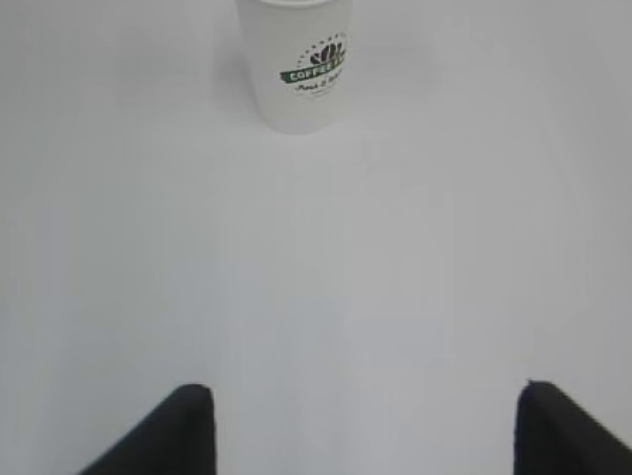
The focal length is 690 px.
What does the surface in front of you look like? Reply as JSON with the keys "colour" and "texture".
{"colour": "pale grey-white", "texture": "smooth"}
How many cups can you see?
I can see one cup.
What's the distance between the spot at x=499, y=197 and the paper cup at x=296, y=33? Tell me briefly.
Roughly 16.7 centimetres.
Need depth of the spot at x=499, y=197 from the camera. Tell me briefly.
About 45.7 centimetres.
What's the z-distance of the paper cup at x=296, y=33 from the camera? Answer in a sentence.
That's 42.9 centimetres.
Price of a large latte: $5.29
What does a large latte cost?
A large latte costs $5.29.
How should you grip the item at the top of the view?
Grip it gently around the side and keep it upright, since a paper cup can crush easily and may hold a drink.
